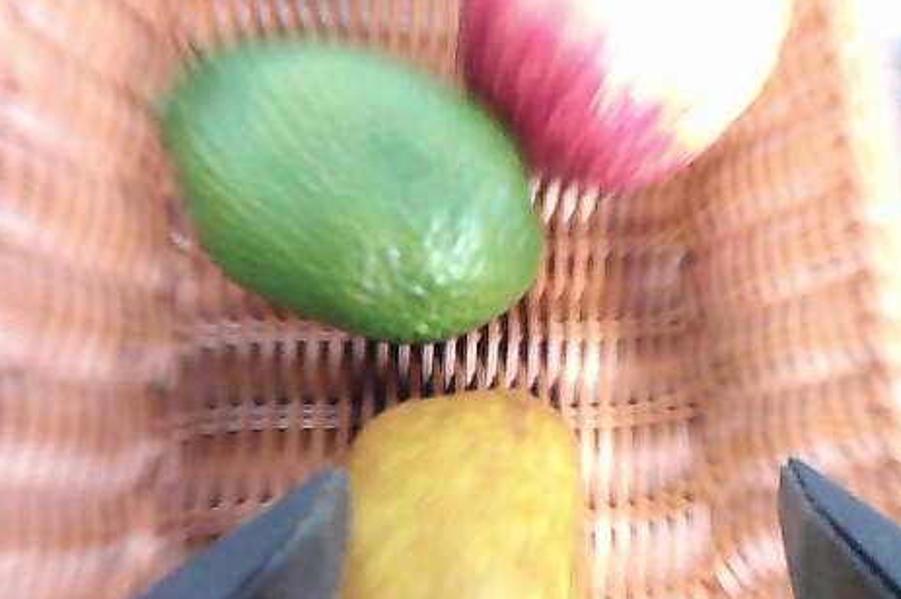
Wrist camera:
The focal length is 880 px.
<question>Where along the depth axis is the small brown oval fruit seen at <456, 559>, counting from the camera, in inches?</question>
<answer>6.4 in</answer>
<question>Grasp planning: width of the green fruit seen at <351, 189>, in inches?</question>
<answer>2.3 in</answer>
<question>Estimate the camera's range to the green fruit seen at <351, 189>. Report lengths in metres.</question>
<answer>0.176 m</answer>
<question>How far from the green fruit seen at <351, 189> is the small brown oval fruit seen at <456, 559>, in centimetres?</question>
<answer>7.4 cm</answer>
